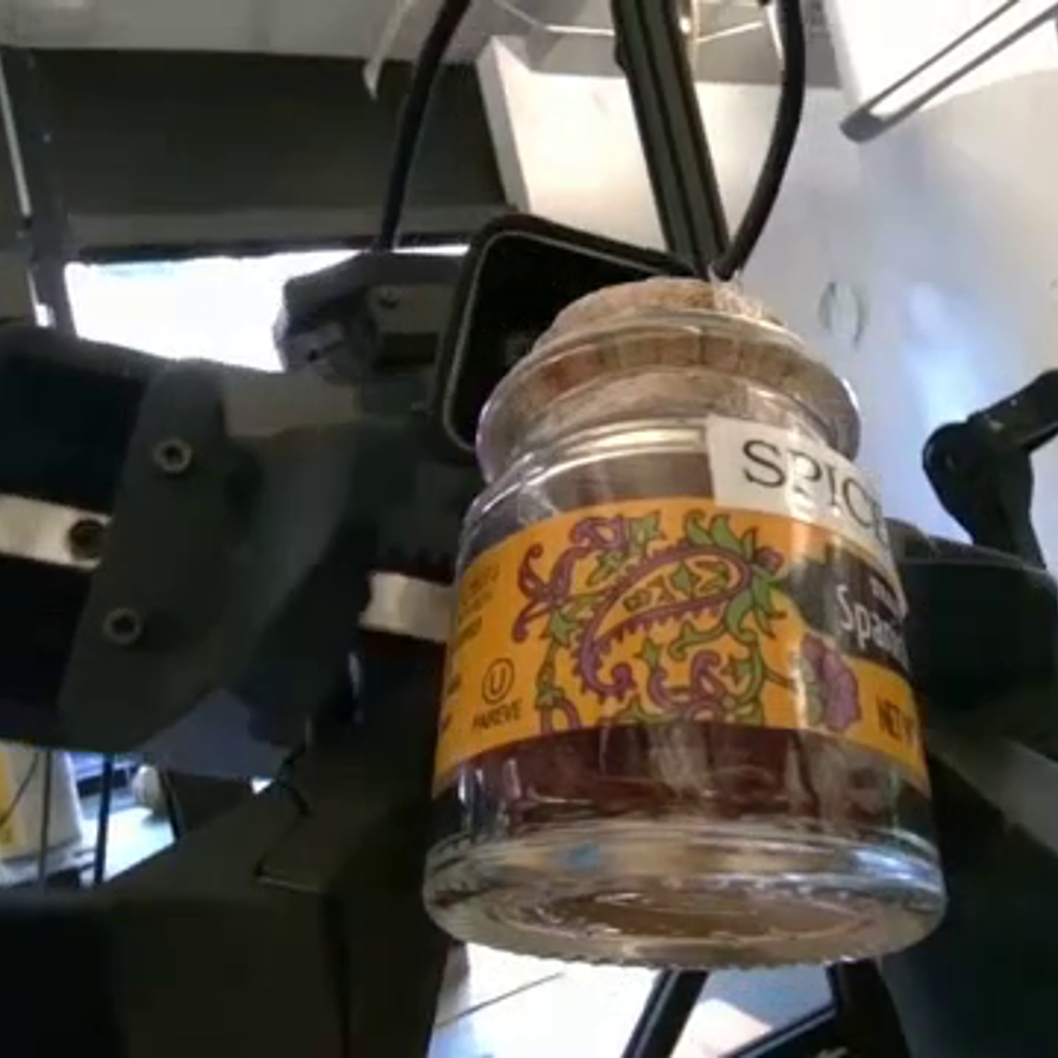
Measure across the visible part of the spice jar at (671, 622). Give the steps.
Actual size: about 3.8 cm
Edge pixels: (456, 608), (902, 638)
Apparent size = sqrt((902 - 456)^2 + (638 - 608)^2) = 447 px
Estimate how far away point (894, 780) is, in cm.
7.1
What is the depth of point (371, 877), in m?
0.066
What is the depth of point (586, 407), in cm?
9.0
